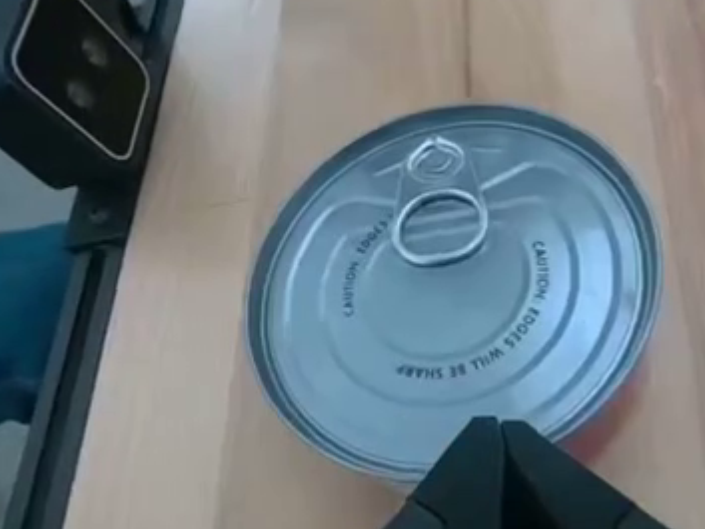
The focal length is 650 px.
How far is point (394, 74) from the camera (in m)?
0.204
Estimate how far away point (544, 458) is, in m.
0.089
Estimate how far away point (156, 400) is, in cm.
17.5
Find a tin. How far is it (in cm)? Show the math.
Pixel: (456, 280)
Opposite edges: (250, 343), (656, 231)
Size in pixels = sqrt((656 - 250)**2 + (343 - 231)**2) = 421 px
Real size ~ 8.6 cm
Depth = focal length * real size / size in pixels = 650 * 8.6 / 421 = 13.3 cm
